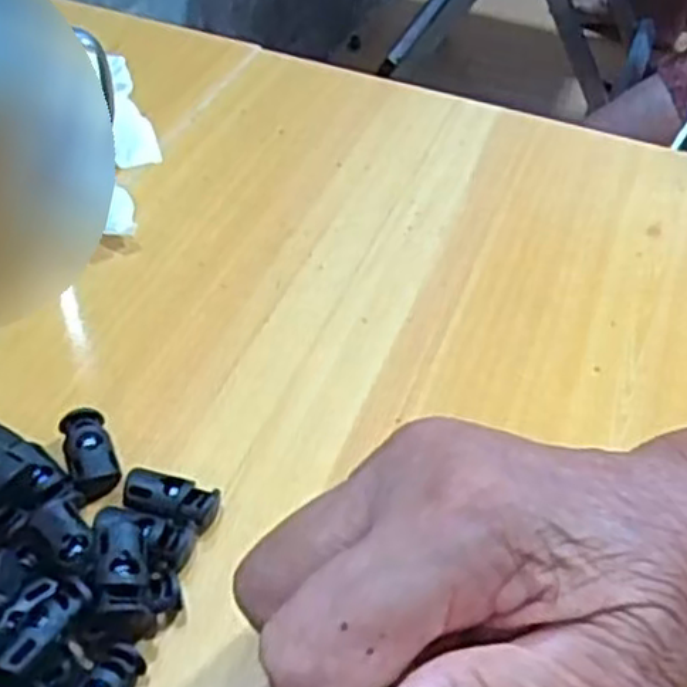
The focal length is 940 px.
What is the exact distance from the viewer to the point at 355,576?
0.627 feet

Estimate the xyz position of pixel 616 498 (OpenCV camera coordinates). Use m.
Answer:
(0.063, 0.036, 0.218)

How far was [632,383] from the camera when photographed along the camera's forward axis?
12.68 inches

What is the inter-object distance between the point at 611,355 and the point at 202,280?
0.500 ft

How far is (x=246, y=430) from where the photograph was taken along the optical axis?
0.310 metres

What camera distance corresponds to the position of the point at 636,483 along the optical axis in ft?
0.746

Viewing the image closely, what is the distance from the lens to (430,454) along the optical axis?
20.8 cm

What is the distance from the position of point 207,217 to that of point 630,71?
3.644 feet

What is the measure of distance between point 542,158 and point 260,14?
759 mm

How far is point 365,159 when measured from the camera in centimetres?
40.1

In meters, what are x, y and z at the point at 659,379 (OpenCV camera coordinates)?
(0.111, 0.013, 0.324)

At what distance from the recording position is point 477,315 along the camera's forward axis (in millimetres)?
342

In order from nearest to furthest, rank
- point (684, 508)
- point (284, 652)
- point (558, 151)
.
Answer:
point (284, 652)
point (684, 508)
point (558, 151)

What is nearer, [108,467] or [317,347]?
[108,467]

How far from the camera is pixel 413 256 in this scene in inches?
14.27

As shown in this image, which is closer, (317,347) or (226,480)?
(226,480)

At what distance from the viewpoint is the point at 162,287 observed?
352mm

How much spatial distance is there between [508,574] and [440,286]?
17.2cm

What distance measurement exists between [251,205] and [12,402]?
0.122m

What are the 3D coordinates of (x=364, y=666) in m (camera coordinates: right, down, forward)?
(0.004, 0.061, 0.186)

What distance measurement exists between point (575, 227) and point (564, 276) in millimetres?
31

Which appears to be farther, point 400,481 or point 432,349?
point 432,349

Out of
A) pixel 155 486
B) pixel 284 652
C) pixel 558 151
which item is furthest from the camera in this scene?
pixel 558 151
